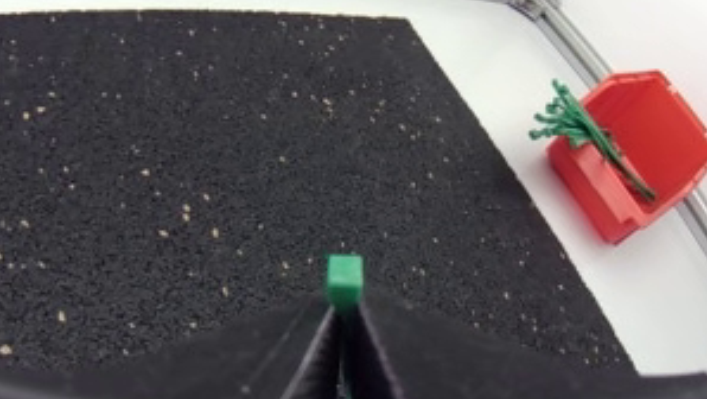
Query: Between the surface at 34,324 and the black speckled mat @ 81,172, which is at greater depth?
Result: the black speckled mat @ 81,172
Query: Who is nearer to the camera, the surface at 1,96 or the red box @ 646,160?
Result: the surface at 1,96
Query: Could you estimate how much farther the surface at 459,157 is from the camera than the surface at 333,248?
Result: roughly 12.3 cm
